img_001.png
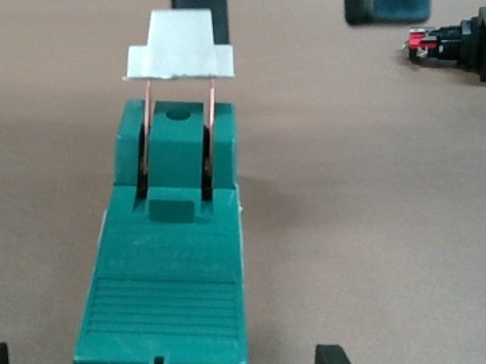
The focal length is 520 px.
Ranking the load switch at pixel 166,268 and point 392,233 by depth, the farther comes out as point 392,233.
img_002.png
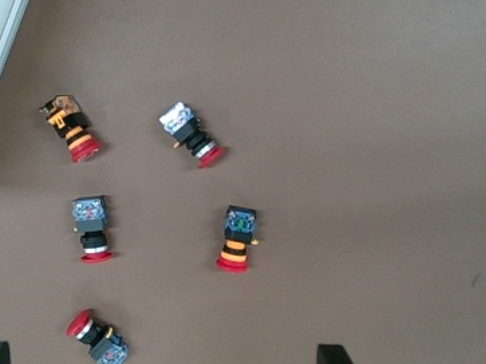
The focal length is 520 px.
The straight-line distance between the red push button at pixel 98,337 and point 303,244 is 281 millimetres.
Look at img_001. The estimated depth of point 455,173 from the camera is 253 millimetres.
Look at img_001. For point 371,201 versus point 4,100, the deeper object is point 4,100.
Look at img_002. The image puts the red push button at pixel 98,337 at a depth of 636 millimetres.
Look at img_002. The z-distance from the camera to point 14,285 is 638 millimetres.
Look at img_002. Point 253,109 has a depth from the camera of 621 millimetres.
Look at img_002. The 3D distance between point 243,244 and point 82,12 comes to 331 millimetres.
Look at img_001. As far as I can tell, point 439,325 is 179 millimetres from the camera.
